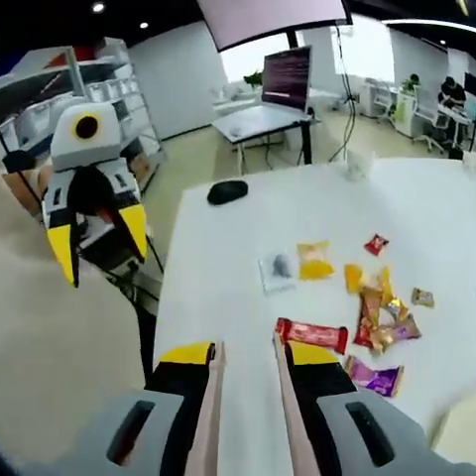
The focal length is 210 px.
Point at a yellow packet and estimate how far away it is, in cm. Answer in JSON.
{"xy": [316, 267], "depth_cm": 30.0}
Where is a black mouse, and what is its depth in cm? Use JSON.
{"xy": [223, 192], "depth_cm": 47.4}
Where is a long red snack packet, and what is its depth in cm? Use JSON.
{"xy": [331, 337], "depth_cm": 23.1}
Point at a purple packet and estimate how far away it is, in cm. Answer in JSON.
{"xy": [384, 381], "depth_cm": 17.1}
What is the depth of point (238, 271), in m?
0.343
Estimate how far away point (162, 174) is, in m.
2.612
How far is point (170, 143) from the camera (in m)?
3.694
